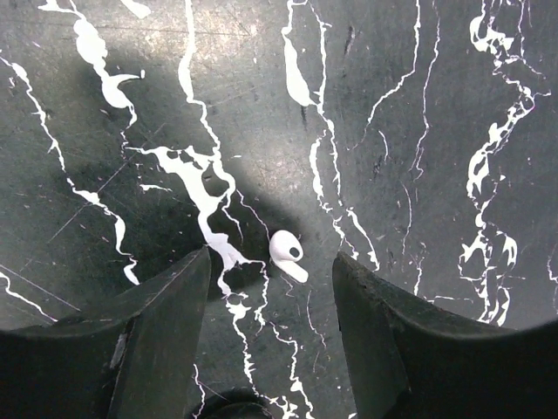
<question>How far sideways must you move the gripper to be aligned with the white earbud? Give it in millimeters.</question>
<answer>8mm to the right</answer>
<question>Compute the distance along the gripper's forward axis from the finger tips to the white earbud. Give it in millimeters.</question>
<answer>9mm</answer>
